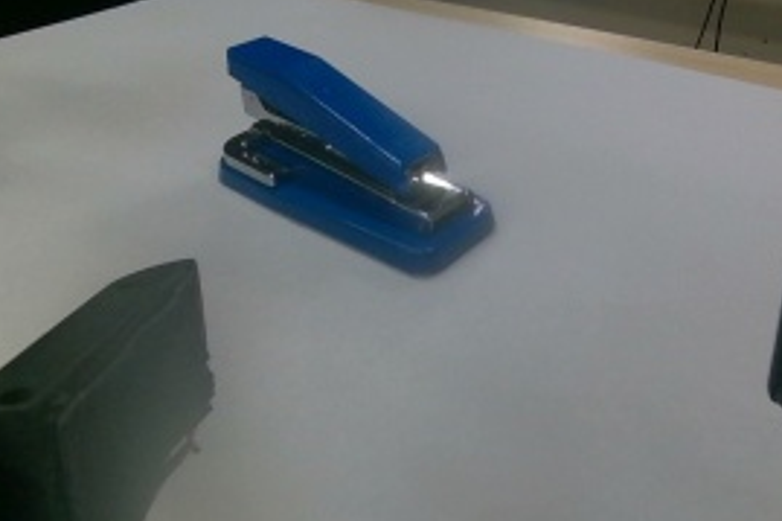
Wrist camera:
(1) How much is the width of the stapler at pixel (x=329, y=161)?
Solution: 6cm
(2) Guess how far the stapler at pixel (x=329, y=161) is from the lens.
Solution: 27cm
